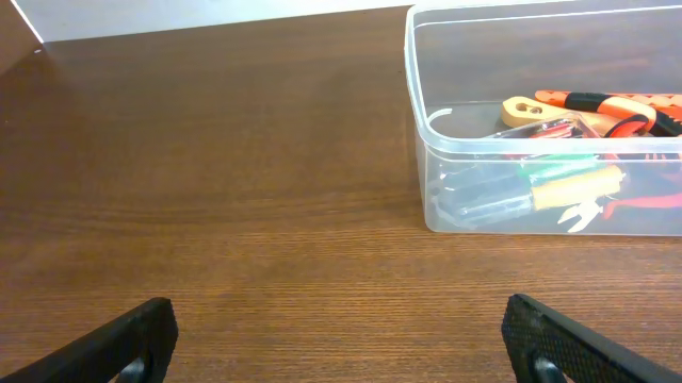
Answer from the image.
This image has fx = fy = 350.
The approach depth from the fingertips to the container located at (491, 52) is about 0.271 m.
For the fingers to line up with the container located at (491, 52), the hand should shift 0.138 m to the right.
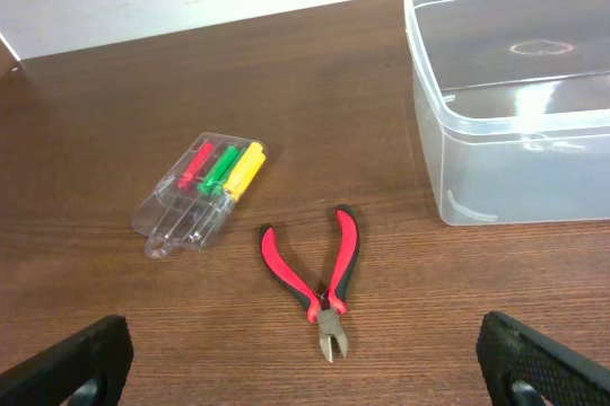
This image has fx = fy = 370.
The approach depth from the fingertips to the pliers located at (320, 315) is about 0.098 m.
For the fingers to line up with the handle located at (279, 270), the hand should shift 0.018 m to the left.
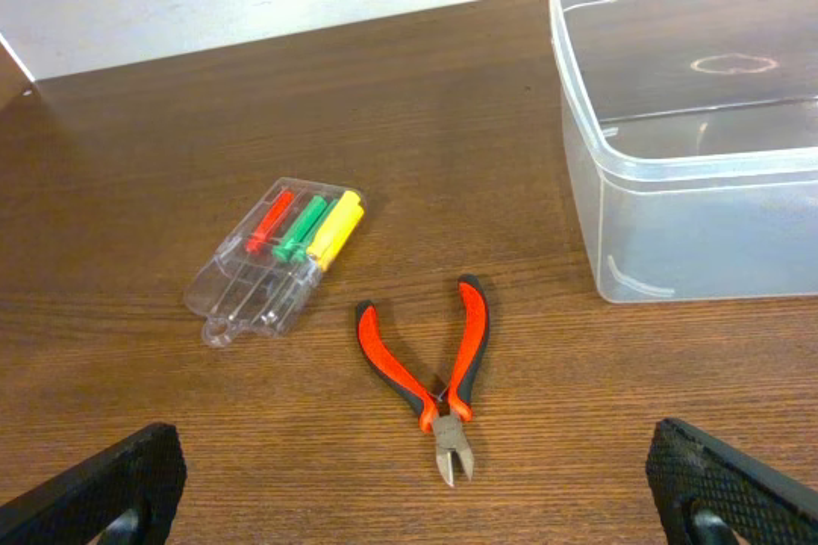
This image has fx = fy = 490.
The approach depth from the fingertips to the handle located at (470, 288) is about 0.162 m.
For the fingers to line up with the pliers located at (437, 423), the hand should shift 0.009 m to the right.
